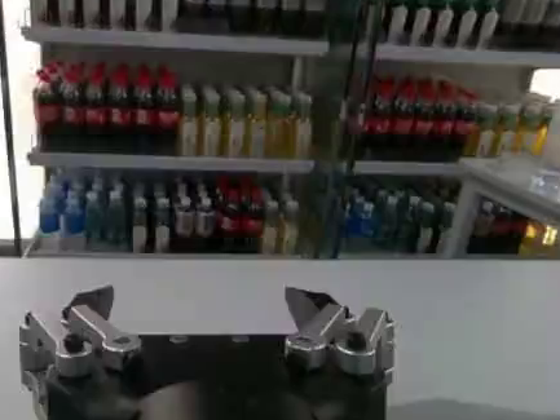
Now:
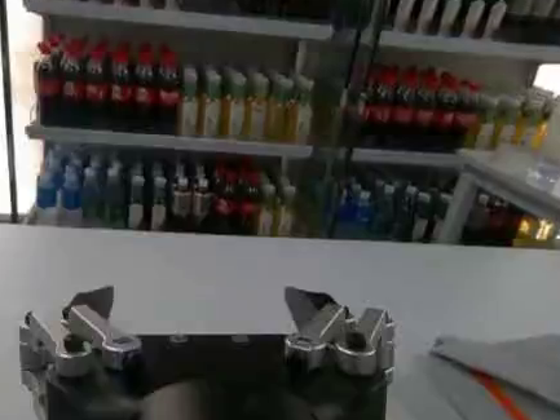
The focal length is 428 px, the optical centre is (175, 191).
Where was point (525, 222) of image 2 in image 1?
[531, 228]
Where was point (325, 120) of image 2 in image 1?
[325, 135]
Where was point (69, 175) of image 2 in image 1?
[71, 199]
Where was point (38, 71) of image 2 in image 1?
[37, 98]
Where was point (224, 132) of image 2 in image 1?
[225, 150]
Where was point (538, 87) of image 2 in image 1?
[535, 92]
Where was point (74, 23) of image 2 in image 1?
[72, 50]
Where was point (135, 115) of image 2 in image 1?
[135, 137]
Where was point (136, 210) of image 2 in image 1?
[140, 231]
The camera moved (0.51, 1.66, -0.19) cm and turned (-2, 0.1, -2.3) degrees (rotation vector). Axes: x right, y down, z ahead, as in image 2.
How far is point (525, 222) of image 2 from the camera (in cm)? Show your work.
Same point in image 1: (531, 228)
Lens distortion: small
Without the rotation = (531, 228) rotated by (2, -0.1, 2.3) degrees = (527, 227)
Parallax in y = 227 − 222 = 5 px, too small to triangulate
Depth by eye ≈ 149.5 cm
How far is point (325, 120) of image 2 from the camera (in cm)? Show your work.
Same point in image 1: (325, 135)
Lens distortion: small
Without the rotation = (325, 135) rotated by (2, -0.1, 2.3) degrees = (327, 126)
Parallax in y = 126 − 120 = 6 px, too small to triangulate
Depth by eye ≈ 128.6 cm
